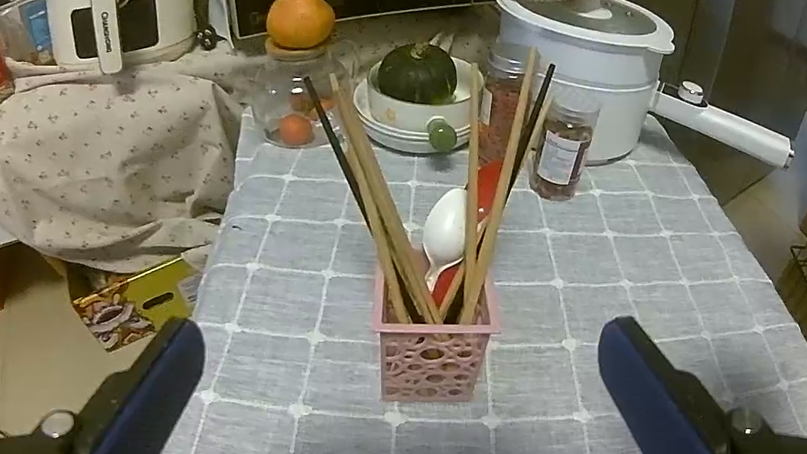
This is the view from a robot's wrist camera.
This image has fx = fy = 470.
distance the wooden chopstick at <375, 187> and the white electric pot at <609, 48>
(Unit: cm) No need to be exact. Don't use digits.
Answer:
thirty-three centimetres
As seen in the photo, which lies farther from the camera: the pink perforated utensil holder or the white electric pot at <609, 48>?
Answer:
the white electric pot
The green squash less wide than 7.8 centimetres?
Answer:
no
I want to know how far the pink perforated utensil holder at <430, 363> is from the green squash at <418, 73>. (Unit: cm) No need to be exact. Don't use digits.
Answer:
thirty-six centimetres
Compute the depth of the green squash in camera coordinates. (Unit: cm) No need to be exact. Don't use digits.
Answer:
fifty-five centimetres
